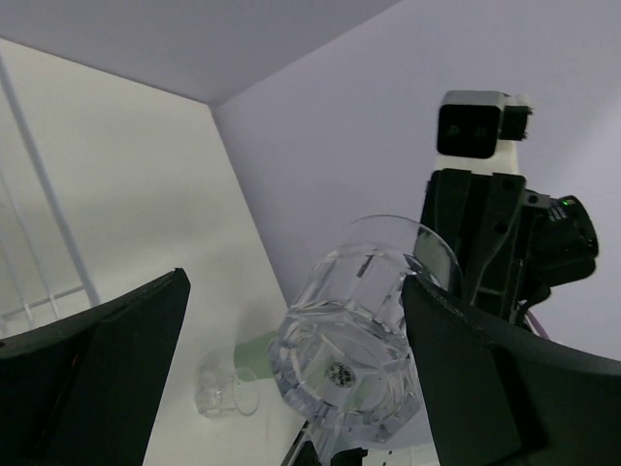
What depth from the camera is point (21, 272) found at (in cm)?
37.7

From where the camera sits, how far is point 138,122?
618mm

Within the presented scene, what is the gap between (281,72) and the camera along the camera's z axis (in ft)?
2.739

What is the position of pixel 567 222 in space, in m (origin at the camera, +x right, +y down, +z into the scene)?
(0.199, -0.010, 0.289)

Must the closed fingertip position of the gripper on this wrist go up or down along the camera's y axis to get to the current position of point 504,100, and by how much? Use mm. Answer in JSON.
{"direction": "up", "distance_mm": 108}

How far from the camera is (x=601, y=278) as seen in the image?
0.710 meters

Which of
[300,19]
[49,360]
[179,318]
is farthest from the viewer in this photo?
[300,19]

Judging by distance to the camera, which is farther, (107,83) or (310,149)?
(310,149)

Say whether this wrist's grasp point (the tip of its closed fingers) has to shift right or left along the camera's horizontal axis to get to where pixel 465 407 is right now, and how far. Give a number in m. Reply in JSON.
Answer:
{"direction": "right", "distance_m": 0.044}

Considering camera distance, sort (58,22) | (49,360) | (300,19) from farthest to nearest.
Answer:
(300,19) → (58,22) → (49,360)

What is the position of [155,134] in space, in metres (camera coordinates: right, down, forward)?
(-0.263, -0.174, 0.649)

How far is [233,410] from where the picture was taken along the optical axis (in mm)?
574

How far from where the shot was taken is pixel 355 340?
5.86 inches

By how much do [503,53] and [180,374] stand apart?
2.550ft

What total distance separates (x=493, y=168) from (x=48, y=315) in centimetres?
43.6

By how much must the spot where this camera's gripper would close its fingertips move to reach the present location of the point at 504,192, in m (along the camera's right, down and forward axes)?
(0.126, -0.044, 0.084)

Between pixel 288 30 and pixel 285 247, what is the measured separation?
17.68 inches

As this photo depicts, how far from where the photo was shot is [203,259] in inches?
25.45

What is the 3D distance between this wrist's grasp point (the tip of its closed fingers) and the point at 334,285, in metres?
0.026

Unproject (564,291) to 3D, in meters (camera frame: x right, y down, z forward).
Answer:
(0.497, 0.109, 0.731)

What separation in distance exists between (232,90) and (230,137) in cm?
10.5

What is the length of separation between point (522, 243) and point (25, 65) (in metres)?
0.579

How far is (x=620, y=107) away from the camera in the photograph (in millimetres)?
661

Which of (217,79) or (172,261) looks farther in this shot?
(217,79)

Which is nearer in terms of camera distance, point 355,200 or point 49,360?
point 49,360

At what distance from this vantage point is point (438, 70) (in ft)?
2.428
